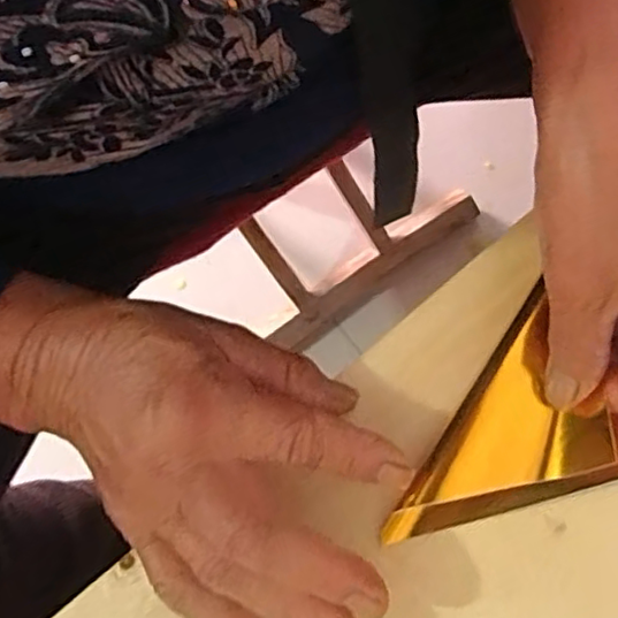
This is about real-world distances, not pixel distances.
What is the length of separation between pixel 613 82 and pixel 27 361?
238 mm

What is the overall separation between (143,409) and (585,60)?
19.3 centimetres

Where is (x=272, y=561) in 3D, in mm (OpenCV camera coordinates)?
(-9, 80, 245)

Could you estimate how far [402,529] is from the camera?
0.269 meters

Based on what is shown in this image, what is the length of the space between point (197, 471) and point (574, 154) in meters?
0.166

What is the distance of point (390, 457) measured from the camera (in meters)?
0.261

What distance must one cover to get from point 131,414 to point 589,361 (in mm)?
163

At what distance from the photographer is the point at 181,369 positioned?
0.864 feet

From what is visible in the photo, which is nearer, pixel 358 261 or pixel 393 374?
pixel 393 374

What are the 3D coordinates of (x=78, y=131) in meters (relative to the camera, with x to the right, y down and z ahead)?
(-0.082, -0.067, 0.265)

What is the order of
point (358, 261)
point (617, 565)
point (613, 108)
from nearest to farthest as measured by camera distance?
point (613, 108), point (617, 565), point (358, 261)

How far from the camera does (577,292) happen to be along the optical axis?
22.9 centimetres

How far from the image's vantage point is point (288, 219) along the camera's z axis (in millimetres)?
755

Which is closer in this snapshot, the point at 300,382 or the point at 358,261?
the point at 300,382

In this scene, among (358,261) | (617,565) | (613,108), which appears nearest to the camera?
(613,108)

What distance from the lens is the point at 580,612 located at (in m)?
0.259

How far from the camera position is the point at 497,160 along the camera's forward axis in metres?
0.746

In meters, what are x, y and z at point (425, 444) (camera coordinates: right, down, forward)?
(0.048, 0.053, 0.283)

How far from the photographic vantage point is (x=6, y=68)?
0.670ft

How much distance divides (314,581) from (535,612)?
0.279 feet

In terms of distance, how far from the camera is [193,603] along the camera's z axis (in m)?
0.268

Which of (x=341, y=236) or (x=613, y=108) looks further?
(x=341, y=236)

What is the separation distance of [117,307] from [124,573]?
0.100 metres
